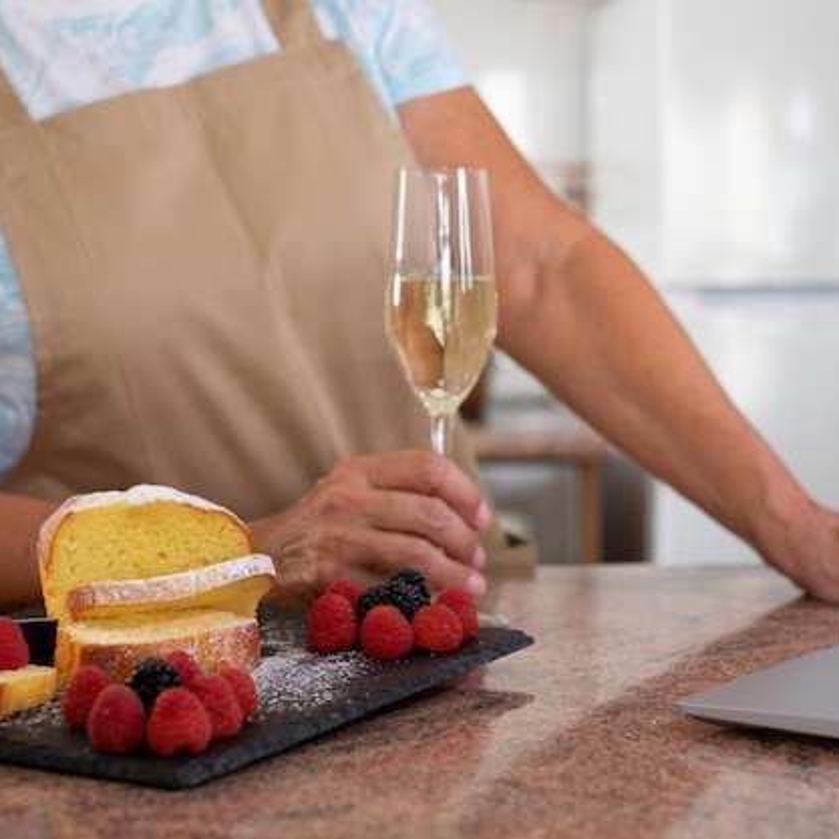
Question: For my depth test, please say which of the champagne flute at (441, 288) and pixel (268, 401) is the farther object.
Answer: pixel (268, 401)

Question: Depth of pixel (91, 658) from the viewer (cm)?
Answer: 106.2 cm

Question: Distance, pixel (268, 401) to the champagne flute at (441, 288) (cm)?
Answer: 26.9 cm

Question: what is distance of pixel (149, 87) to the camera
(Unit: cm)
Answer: 149.7 cm

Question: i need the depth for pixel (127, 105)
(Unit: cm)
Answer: 148.1 cm

